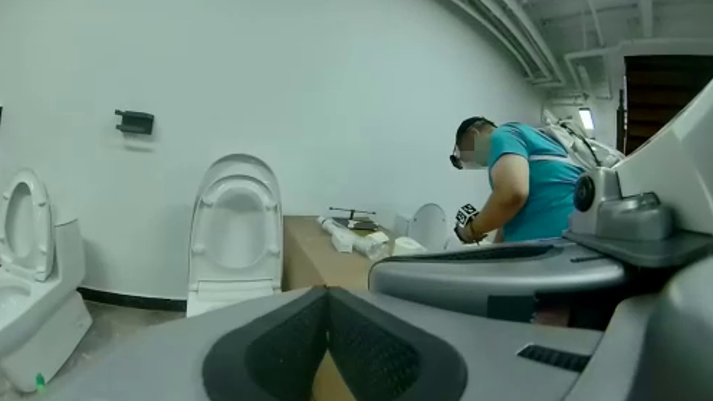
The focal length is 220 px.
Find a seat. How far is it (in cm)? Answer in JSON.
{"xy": [235, 226], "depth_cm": 86.8}
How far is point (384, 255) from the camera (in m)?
0.847
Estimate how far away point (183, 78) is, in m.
0.929
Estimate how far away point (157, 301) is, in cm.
100.8
